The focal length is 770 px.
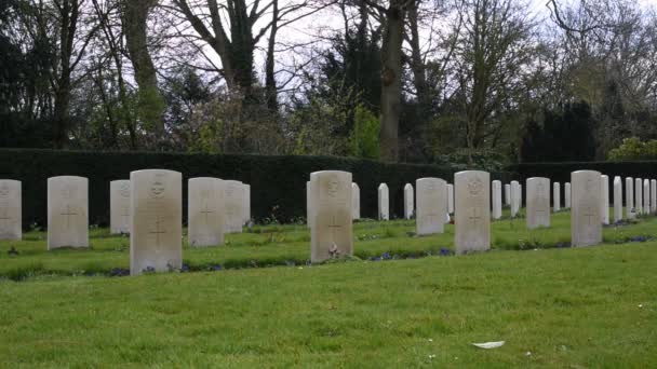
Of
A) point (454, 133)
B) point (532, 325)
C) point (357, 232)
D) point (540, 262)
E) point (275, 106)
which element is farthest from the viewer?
point (454, 133)

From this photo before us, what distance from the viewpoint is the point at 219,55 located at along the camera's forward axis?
30.8 m

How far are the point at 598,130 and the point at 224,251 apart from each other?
37706 mm

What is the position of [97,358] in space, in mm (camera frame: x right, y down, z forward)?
(-1430, 1082, 4785)

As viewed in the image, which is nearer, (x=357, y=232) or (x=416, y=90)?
(x=357, y=232)

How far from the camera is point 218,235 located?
13.5 m

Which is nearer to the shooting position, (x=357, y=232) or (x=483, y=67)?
(x=357, y=232)

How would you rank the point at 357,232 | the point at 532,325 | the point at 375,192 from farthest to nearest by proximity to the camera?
1. the point at 375,192
2. the point at 357,232
3. the point at 532,325

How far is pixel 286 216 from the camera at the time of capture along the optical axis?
21.3m

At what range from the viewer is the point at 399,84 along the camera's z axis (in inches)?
1147

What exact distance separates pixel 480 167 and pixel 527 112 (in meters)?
6.53

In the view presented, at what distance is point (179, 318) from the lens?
5.99m

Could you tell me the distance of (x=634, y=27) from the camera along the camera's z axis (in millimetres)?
35219

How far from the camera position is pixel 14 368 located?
4621mm

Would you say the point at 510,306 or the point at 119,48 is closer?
the point at 510,306

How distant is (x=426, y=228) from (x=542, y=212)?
3089 mm

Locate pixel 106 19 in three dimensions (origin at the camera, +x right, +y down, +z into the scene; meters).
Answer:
(-7.12, -5.29, 24.77)

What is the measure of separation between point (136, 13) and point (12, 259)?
16.2m

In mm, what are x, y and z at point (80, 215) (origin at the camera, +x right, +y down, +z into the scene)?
(-4347, 540, 13531)

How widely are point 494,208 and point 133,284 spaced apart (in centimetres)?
1612

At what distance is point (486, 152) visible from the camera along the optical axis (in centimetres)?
3509

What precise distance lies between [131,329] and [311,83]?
30.2m

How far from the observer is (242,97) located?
1058 inches
